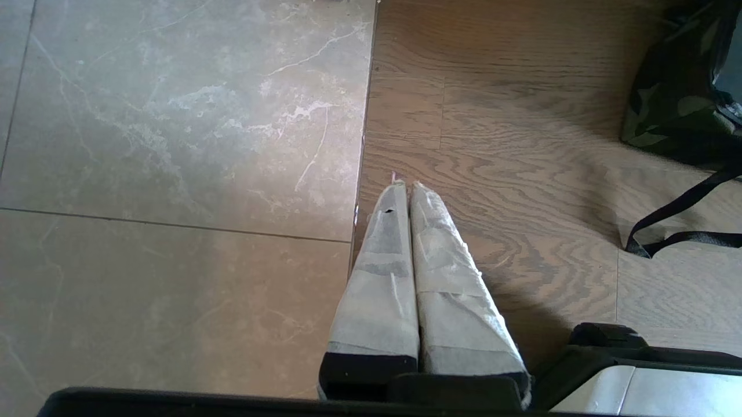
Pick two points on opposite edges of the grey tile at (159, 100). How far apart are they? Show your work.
True size ≈ 58.7 cm
Edge pixels: (21, 87), (362, 120)
Size in the image = √((362 − 21)² + (120 − 87)²) = 343 px
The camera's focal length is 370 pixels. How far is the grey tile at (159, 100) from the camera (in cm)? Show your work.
Depth = focal length × true size / size in the image = 370 × 58.7 / 343 = 63.3 cm
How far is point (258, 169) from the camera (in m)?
0.61
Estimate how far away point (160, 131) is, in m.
0.62
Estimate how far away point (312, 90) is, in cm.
63.1
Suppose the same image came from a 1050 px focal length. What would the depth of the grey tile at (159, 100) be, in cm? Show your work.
Depth = focal length × true size / size in the image = 1050 × 58.7 / 343 = 179.7 cm
